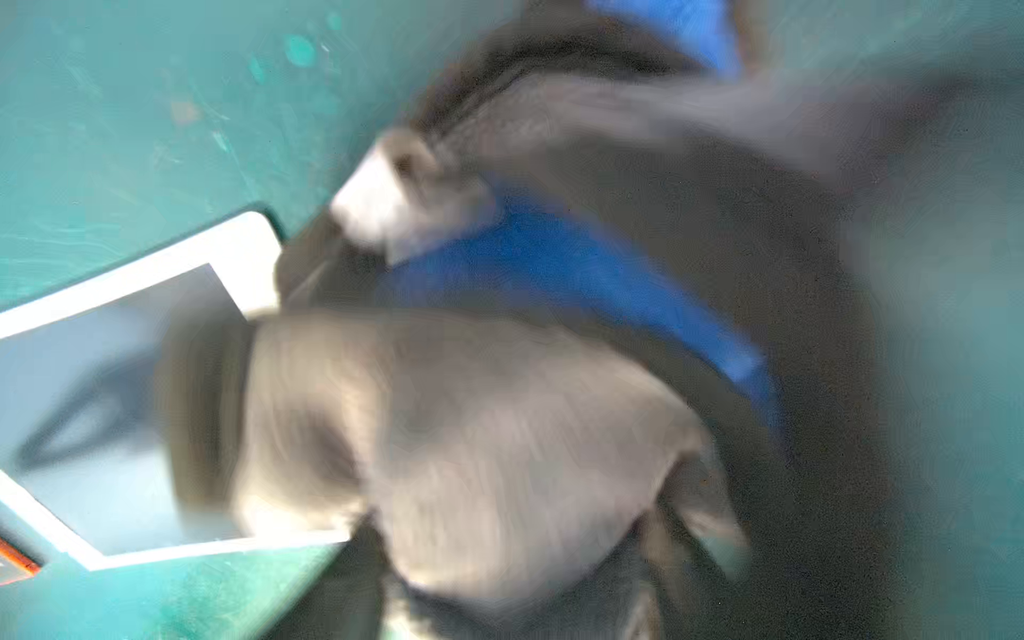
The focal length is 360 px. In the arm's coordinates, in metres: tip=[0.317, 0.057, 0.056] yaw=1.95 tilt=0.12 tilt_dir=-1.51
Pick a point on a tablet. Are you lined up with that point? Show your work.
Tablet: pixel (87, 485)
Going straight down, the gripper lands at: (528, 389)
Error right in the image: about -0.245 m
Error up in the image: about -0.085 m
Image right, in the arm's axes = (cos(yaw), sin(yaw)) = (cos(1.95), sin(1.95)) = (-0.370, 0.929)
Image up, in the arm's axes = (-sin(yaw), cos(yaw)) = (-0.929, -0.370)
Move = error right * image right + error up * image up = -0.245 * (-0.370, 0.929) + (-0.085) * (-0.929, -0.370) = (0.170, -0.196) m
Target = tip + move = (0.317, 0.057) + (0.170, -0.196) = (0.487, -0.139) m
Length of the move = sqrt(0.170^2 + (-0.196)^2) = 0.259 m
Lined up (within 0.02 m)? 0.259 >= 0.02, so no
